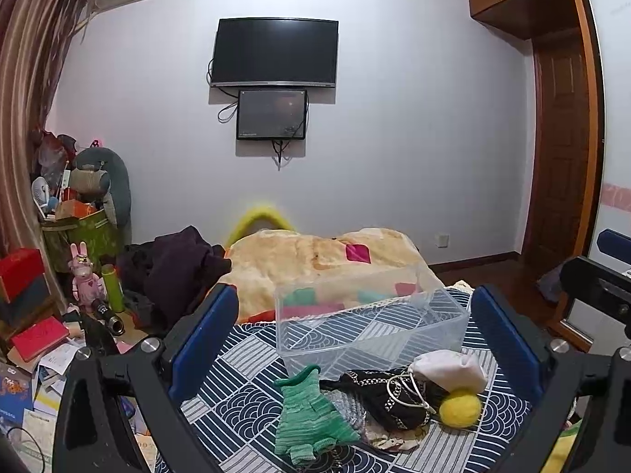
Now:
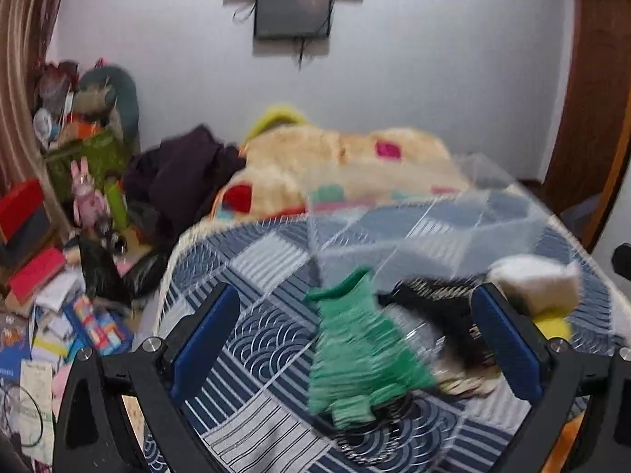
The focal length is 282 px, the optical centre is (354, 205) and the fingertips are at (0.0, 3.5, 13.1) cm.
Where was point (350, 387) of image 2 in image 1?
[299, 438]
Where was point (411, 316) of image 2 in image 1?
[349, 396]
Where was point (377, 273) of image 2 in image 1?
[330, 366]
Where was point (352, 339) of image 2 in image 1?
[302, 410]
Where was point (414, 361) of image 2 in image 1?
[342, 424]
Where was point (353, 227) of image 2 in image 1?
[317, 330]
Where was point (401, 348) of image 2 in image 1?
[334, 416]
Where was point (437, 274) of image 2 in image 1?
[376, 366]
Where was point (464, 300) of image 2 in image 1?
[383, 385]
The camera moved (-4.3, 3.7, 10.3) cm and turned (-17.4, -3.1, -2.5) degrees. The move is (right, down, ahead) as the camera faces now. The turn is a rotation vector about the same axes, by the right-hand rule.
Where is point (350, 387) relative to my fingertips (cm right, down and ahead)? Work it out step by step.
In image 1: (299, 438)
Lens distortion: too large to triangulate
Estimated depth ≈ 14.0 cm
Right of the camera ≈ -0.3 cm
Down from the camera ≈ 10.7 cm
Offset = (right, down, depth) - fingertips = (-0.3, 10.7, 14.0) - (0.0, 3.5, 13.1) = (-0.3, 7.2, 0.9) cm
Between the fingers? no
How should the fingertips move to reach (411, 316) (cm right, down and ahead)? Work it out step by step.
In image 1: (349, 396)
Lens distortion: too large to triangulate
Estimated depth ≈ 20.3 cm
Right of the camera ≈ 4.4 cm
Down from the camera ≈ 8.5 cm
Offset = (right, down, depth) - fingertips = (4.4, 8.5, 20.3) - (0.0, 3.5, 13.1) = (4.4, 5.0, 7.2) cm
Between the fingers? no
